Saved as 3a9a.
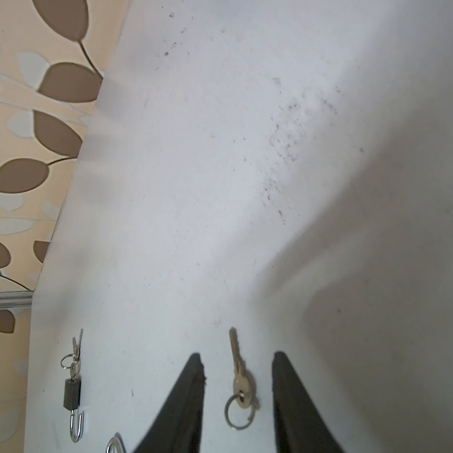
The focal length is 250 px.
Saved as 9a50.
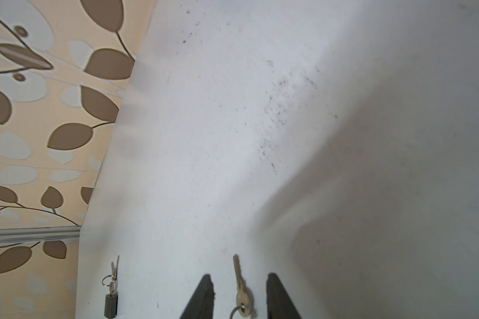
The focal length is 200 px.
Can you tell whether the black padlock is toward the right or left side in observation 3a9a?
left
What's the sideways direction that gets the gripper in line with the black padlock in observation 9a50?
left
